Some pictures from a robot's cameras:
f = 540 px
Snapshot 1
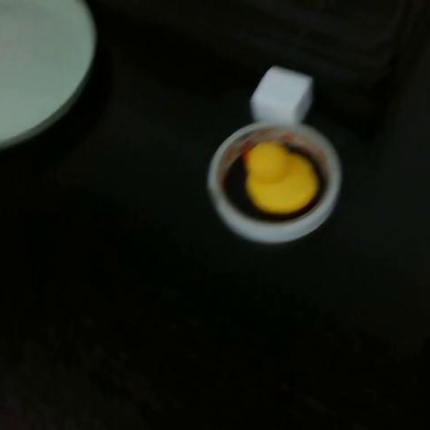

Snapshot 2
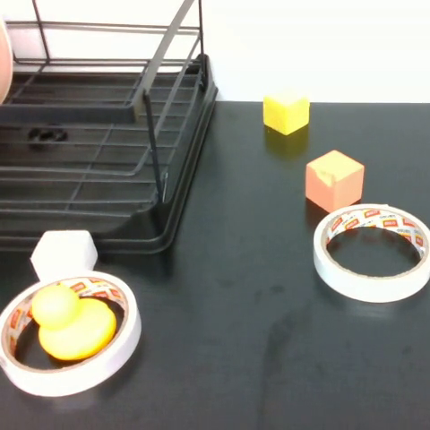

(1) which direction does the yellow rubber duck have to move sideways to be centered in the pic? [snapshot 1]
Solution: left
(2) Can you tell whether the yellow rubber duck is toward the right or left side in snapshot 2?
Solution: left
